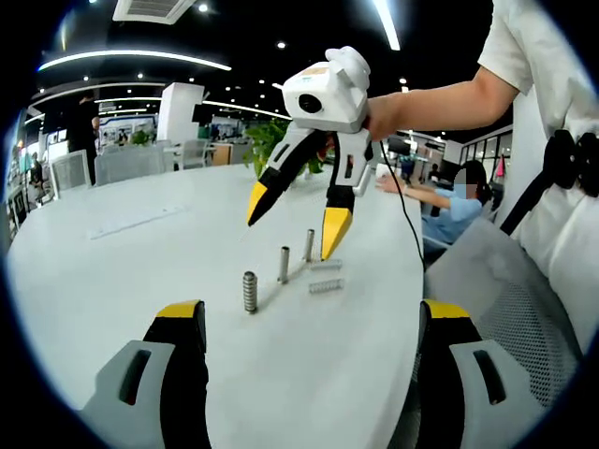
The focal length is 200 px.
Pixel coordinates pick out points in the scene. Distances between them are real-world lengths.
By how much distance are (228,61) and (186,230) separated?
5.036m

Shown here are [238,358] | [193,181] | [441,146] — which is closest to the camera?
[238,358]

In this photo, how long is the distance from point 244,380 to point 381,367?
0.457ft

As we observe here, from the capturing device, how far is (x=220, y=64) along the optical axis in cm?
336.0

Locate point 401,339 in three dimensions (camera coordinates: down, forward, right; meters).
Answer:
(0.150, 0.193, 0.117)

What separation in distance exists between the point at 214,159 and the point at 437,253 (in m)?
4.838

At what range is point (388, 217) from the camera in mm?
648

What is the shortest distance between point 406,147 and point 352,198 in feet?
14.737

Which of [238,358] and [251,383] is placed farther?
[238,358]

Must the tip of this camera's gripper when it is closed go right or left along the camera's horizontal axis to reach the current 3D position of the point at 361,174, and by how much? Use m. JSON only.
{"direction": "right", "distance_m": 0.046}

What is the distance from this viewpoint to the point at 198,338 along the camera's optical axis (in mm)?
68

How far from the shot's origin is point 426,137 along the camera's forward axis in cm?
516.1

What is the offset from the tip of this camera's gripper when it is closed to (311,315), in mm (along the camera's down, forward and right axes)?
(61, 110, 1)

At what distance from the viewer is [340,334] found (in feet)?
0.657

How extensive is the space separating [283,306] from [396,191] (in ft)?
3.555

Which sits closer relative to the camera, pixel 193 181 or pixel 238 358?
pixel 238 358

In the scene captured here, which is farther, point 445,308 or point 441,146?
point 441,146

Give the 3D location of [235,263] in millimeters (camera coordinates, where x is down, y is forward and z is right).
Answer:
(71, 300, -117)

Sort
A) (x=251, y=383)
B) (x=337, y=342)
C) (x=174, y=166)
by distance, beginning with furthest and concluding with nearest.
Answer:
(x=174, y=166) > (x=337, y=342) > (x=251, y=383)

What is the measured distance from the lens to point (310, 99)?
0.486ft

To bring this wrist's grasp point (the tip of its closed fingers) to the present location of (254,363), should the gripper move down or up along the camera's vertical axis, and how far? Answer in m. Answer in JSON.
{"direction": "down", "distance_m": 0.082}

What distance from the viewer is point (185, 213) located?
1.432 ft

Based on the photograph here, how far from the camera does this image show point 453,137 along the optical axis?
15.702 feet

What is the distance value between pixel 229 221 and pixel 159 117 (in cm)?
626.0

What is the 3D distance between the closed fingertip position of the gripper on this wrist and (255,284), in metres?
0.104

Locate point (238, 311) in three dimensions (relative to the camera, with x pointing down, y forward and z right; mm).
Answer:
(112, 210, -84)

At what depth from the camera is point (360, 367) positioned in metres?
0.158
